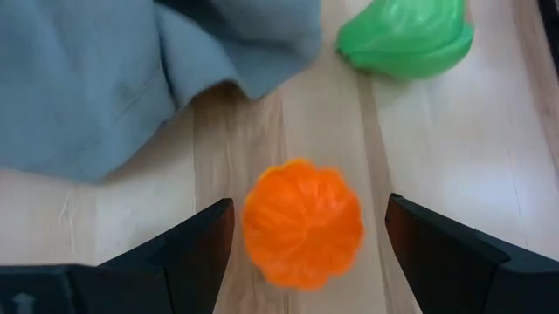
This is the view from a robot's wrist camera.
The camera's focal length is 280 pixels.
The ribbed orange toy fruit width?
4.7 cm
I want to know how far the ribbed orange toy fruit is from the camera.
10.5 cm
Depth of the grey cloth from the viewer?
9.6 cm
